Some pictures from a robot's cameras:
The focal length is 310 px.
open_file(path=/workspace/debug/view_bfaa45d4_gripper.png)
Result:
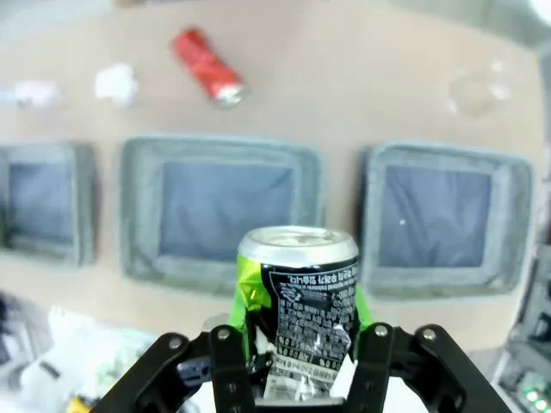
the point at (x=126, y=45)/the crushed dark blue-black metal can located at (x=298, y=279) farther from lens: The point at (x=126, y=45)
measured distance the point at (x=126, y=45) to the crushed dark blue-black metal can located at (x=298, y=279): 21.1 inches
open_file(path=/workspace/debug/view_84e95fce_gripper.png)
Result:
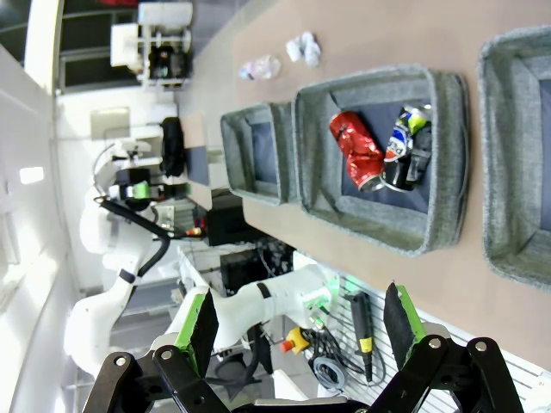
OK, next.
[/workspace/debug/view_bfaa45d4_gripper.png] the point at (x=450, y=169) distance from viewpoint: 17.7 inches
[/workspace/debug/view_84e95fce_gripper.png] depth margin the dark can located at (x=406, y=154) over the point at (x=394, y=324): 9.4 inches
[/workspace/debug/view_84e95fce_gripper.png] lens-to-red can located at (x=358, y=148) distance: 18.0 inches
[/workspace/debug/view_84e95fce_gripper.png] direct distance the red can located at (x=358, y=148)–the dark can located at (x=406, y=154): 4.0 inches
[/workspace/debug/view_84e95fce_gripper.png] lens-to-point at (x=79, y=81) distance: 186.1 inches
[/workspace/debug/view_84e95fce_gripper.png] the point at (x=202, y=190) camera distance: 75.9 inches
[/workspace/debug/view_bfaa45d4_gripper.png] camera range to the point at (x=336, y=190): 18.6 inches
